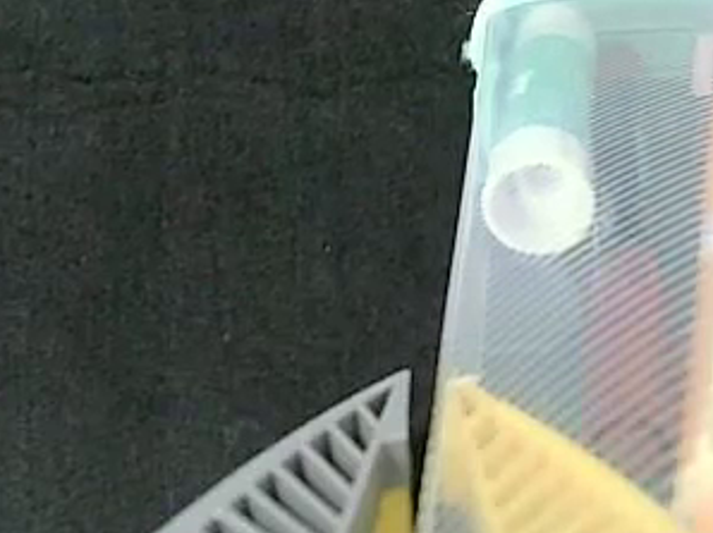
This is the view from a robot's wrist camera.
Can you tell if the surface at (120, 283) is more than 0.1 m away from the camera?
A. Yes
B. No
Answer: A
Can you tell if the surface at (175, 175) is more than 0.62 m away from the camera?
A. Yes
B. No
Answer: B
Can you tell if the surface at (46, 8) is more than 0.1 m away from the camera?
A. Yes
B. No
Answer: A
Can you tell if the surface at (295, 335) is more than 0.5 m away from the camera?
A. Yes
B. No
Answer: B
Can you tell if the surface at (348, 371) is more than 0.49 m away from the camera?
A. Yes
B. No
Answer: B
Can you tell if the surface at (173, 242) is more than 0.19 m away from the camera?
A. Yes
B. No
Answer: A
